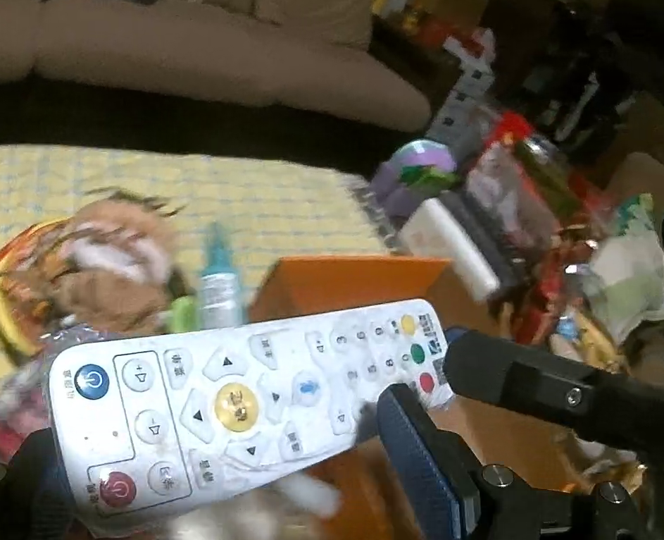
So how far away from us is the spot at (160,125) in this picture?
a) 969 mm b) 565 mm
a

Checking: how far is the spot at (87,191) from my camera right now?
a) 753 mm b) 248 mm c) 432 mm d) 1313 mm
c

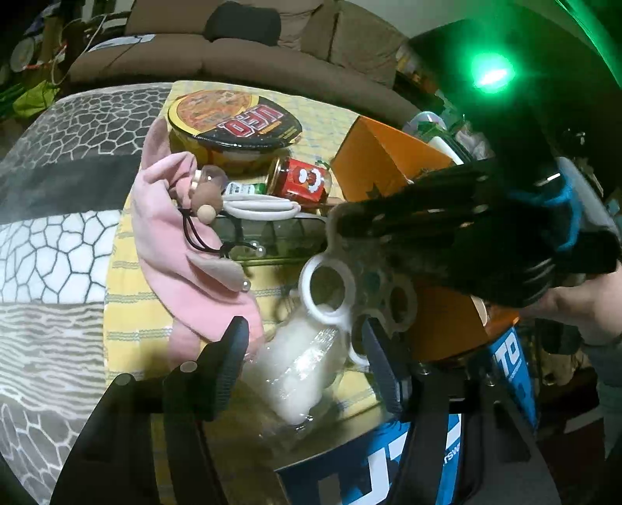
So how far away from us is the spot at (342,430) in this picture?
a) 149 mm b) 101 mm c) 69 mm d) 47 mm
a

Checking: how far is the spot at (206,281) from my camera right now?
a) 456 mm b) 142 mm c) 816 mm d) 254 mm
b

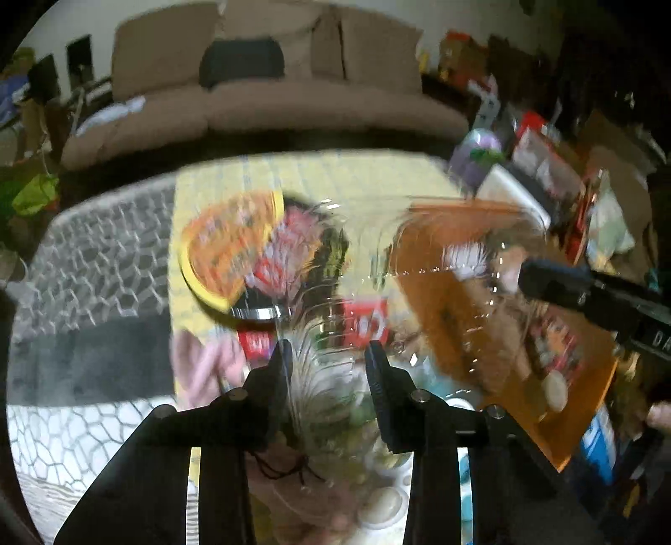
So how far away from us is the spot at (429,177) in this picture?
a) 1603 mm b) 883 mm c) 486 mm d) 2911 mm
c

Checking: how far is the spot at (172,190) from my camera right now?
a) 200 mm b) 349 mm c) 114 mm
b

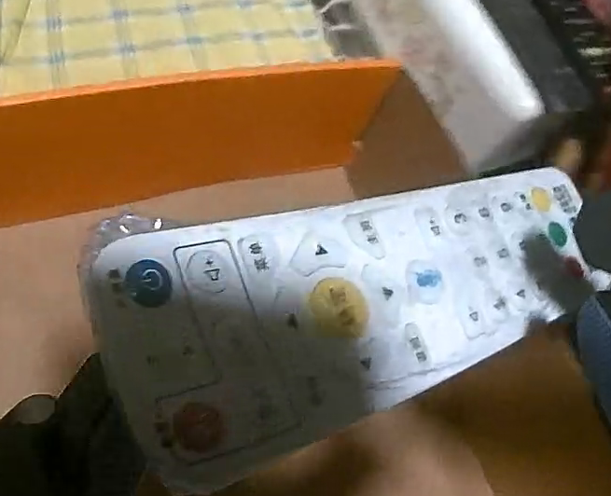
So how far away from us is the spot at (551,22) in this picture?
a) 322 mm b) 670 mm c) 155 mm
a

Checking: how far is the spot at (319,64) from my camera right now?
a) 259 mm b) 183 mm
a

